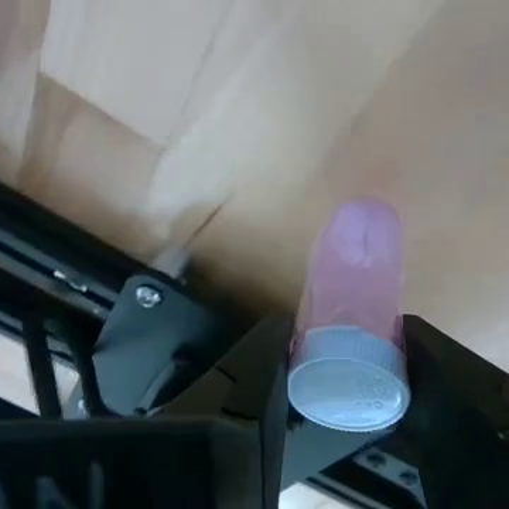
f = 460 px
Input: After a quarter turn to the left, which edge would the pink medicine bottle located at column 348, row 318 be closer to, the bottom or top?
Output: top
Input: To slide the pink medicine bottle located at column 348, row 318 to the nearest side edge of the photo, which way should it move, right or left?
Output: right
